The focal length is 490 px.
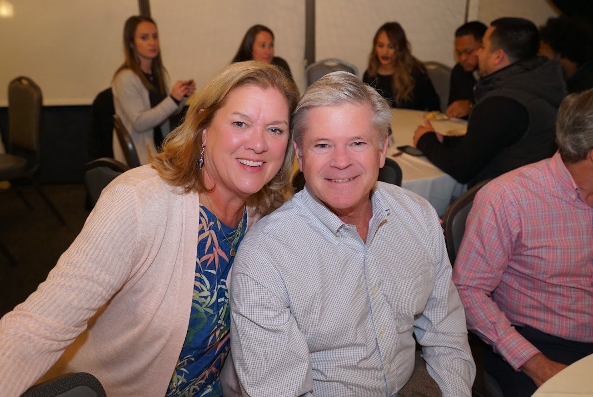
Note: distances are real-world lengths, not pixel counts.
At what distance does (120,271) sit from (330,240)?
0.57m

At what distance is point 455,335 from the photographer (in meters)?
1.55

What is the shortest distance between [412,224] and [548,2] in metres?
5.49

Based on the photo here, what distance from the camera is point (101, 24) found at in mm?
5301

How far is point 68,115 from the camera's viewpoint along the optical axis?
5.50 metres

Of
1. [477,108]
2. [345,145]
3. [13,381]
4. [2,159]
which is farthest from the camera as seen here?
[2,159]

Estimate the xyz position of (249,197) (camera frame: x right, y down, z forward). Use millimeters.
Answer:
(-160, -2, 1657)

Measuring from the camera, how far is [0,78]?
5270 millimetres

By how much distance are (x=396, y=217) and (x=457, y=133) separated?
7.30 feet

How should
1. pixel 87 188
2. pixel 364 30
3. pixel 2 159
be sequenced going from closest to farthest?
pixel 87 188 → pixel 2 159 → pixel 364 30

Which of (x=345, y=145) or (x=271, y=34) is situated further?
(x=271, y=34)

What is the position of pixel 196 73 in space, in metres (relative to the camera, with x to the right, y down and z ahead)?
(-1.15, -1.44, 5.67)

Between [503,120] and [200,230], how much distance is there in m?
1.85

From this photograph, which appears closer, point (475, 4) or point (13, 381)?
point (13, 381)

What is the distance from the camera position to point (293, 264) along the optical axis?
133cm

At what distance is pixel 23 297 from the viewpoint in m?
3.30

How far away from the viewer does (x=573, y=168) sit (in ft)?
5.49

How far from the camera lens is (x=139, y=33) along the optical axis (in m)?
3.78

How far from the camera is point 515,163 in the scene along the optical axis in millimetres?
2705

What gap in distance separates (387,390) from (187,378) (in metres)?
0.60

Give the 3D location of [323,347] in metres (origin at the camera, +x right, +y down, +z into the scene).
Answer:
(0.08, 0.41, 1.36)

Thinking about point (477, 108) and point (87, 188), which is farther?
point (477, 108)

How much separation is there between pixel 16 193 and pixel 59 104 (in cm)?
108
